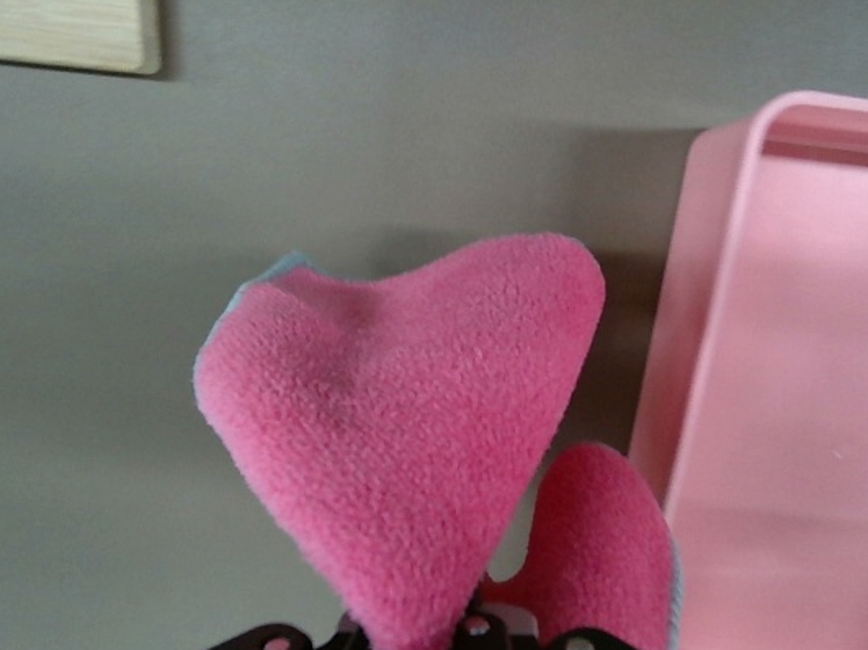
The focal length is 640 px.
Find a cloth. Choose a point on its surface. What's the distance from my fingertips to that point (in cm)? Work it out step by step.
Where the fingertips would meet: at (450, 578), depth ≈ 16.4 cm
Cloth: at (414, 445), depth ≈ 13.2 cm
Forward = object depth - fingertip depth = 13.2 - 16.4 = -3.2 cm
Right of the fingertips ≈ -0.5 cm
Down from the fingertips ≈ -4.0 cm
Total distance = sqrt(forward^2 + right^2 + down^2) = sqrt((-3.2)^2 + (-0.5)^2 + (-4.0)^2) = 5.1 cm
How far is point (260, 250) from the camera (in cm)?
31.3
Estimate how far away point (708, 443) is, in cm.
33.8
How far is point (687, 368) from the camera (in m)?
0.23
